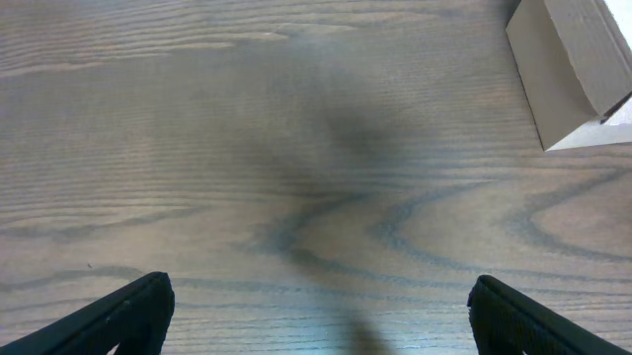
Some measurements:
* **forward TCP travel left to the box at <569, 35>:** 18 cm.
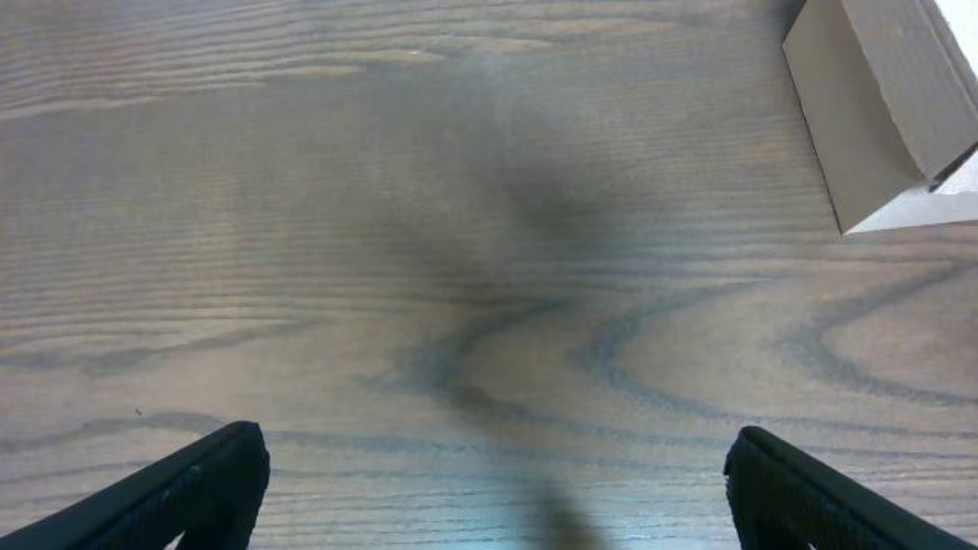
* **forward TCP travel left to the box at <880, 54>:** 18 cm.
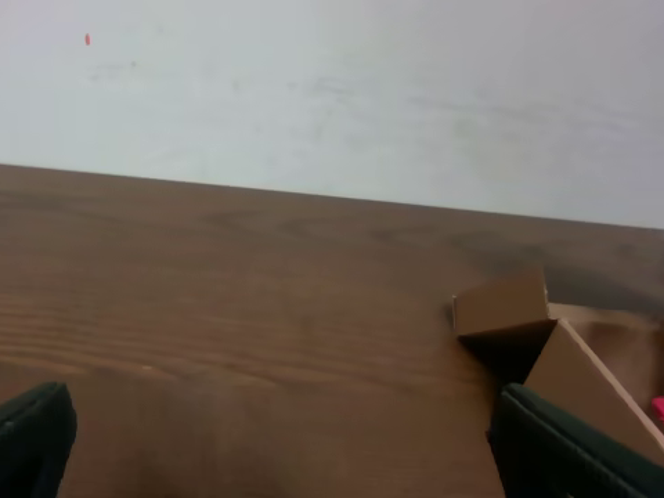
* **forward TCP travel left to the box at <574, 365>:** 11 cm.
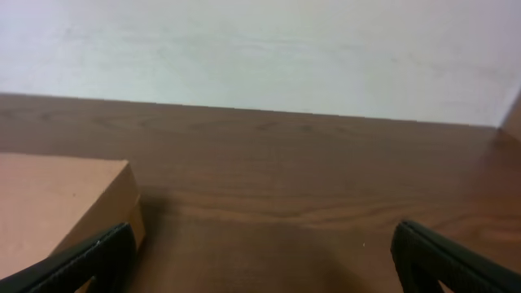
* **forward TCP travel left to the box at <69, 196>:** 9 cm.
